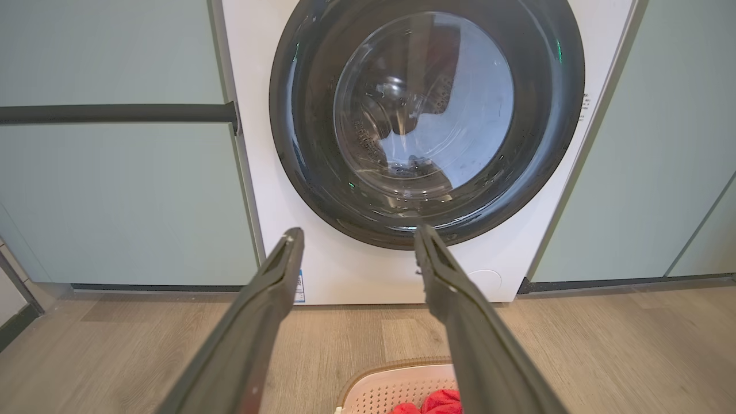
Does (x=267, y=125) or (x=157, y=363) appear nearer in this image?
(x=267, y=125)

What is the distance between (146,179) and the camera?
1.665 ft

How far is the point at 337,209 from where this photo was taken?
1.693 ft

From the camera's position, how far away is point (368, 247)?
1.954 ft

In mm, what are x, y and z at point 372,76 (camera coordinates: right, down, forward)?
(10, -194, 447)

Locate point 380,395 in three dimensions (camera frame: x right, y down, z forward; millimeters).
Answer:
(22, 315, 443)

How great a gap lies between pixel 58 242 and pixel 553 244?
1.097 metres

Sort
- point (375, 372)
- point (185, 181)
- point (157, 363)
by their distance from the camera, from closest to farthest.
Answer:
1. point (375, 372)
2. point (185, 181)
3. point (157, 363)

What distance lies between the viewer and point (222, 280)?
649 mm

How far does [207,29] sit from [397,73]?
0.927 ft

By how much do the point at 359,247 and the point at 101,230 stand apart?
1.748 feet

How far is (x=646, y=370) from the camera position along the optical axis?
591 mm

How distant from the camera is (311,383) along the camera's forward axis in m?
0.550

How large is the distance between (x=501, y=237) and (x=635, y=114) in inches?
13.15

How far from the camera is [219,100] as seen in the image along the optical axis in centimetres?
44.3

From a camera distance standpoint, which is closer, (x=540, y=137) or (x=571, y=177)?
(x=540, y=137)

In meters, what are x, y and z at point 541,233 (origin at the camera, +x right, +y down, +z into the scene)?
(0.381, 0.076, 0.610)

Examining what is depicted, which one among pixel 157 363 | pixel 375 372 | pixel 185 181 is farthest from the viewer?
pixel 157 363

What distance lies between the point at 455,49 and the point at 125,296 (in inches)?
37.93

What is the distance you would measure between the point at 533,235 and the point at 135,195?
0.810 metres

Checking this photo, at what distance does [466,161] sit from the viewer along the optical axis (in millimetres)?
517

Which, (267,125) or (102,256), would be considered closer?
(267,125)

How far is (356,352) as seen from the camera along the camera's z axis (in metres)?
0.611
